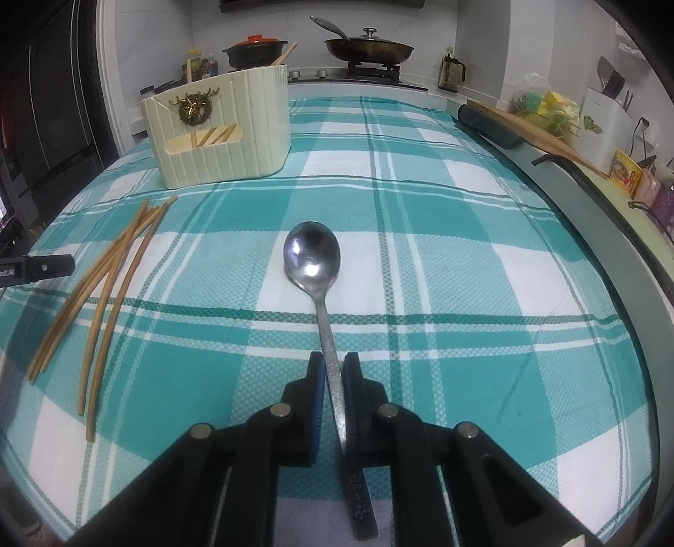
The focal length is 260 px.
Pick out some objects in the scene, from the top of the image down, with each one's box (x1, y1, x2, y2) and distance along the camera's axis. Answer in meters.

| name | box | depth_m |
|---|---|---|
| black gas stove | [288, 62, 428, 92] | 0.664 |
| cream utensil holder | [141, 65, 290, 189] | 0.215 |

